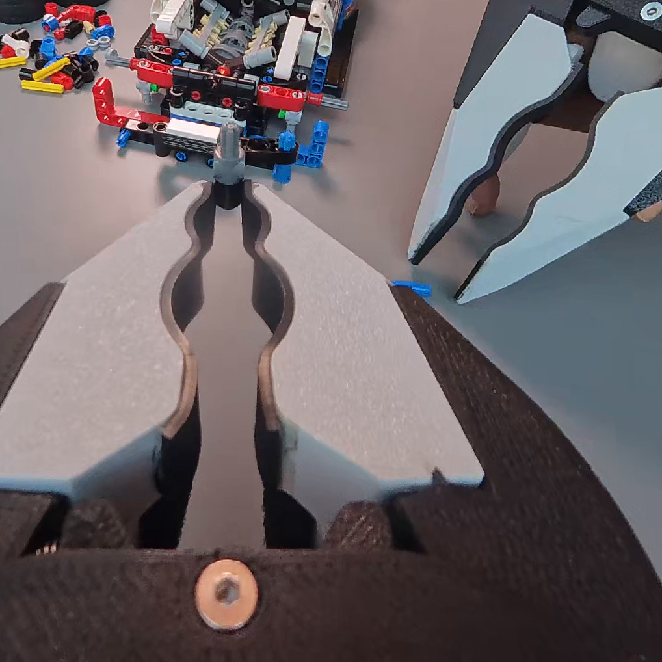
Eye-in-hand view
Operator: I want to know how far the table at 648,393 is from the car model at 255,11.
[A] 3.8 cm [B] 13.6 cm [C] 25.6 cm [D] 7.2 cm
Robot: [C] 25.6 cm
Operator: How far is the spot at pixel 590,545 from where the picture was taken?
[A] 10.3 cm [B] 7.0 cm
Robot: [B] 7.0 cm
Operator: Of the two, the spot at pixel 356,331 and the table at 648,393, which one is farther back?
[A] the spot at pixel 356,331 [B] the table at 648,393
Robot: [B] the table at 648,393
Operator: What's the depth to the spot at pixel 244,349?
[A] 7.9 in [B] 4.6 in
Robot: [A] 7.9 in
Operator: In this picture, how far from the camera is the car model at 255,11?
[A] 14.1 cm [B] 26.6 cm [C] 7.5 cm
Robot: [B] 26.6 cm
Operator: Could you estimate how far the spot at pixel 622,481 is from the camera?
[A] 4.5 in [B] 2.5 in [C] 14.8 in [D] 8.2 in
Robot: [D] 8.2 in
